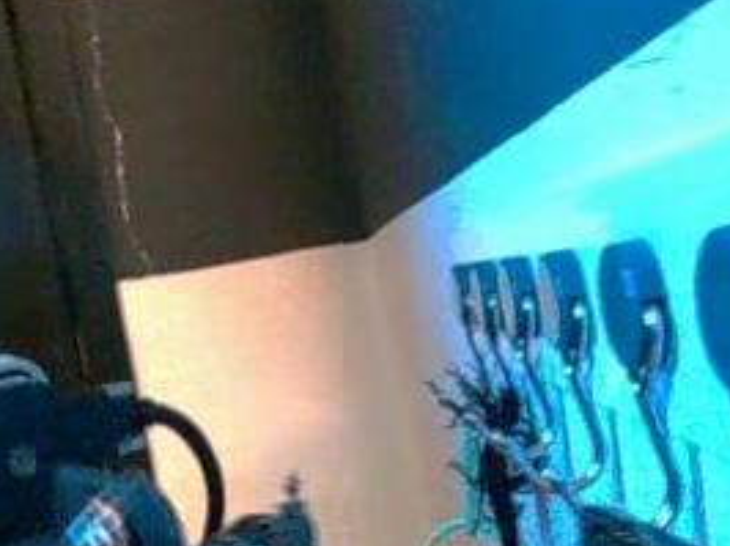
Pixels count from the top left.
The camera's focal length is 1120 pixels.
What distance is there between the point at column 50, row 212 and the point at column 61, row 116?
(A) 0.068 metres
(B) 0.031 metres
A
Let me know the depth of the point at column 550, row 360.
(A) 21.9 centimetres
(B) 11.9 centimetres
A
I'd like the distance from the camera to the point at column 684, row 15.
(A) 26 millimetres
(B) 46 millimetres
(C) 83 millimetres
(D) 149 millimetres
D
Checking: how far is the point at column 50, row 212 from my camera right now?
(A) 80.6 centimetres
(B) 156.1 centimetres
A
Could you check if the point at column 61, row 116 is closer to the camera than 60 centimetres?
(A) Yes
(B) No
B
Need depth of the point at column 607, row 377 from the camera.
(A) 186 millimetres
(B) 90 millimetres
A
